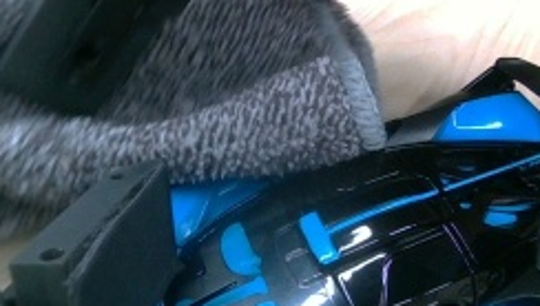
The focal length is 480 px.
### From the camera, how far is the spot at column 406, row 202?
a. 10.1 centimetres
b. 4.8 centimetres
a.

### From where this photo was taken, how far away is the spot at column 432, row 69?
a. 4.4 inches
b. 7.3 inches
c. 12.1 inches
b.

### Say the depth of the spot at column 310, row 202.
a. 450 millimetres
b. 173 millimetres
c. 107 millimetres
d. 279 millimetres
c.

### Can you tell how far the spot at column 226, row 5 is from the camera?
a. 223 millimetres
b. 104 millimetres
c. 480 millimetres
b.

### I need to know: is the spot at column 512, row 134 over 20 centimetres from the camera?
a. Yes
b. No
b.

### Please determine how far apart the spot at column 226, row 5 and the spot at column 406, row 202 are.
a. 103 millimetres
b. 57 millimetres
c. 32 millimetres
b.

